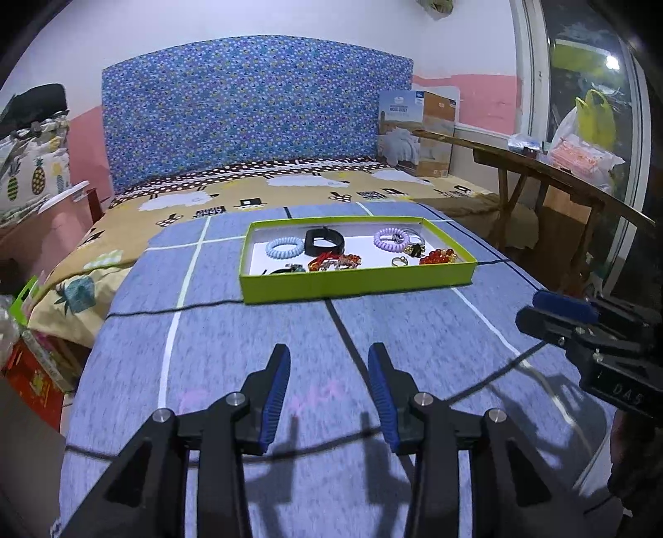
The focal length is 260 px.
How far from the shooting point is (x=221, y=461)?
5.0 centimetres

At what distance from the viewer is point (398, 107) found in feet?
3.87

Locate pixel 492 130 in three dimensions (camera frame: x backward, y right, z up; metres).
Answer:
(-1.031, 0.939, 0.881)

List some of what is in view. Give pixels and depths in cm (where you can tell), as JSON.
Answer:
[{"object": "blue-grey sheet", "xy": [257, 331], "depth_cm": 21.9}, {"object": "yellow bag", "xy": [595, 118]}, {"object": "shallow rectangular lime-green tray", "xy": [356, 286], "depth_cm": 26.1}, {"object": "black band", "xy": [324, 242]}, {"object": "yellow patterned bedspread", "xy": [124, 232], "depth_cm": 57.1}, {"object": "blue floral headboard", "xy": [249, 112], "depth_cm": 112.5}]

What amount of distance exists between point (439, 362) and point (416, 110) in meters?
1.39

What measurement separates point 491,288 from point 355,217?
0.736ft

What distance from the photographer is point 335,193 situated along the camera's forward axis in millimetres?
878

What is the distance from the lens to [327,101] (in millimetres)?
1234

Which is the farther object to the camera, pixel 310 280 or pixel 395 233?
pixel 395 233

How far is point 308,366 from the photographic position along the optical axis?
0.19 metres

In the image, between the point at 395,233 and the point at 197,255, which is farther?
the point at 395,233

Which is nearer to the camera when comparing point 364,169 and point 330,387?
point 330,387

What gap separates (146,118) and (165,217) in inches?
34.10

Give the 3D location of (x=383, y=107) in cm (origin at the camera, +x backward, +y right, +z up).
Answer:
(-128.4, 34.8, 110.7)

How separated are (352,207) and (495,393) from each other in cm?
43.4

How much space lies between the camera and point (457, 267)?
27.5 cm

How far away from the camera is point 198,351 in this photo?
7.62 inches

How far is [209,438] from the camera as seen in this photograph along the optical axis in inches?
2.24
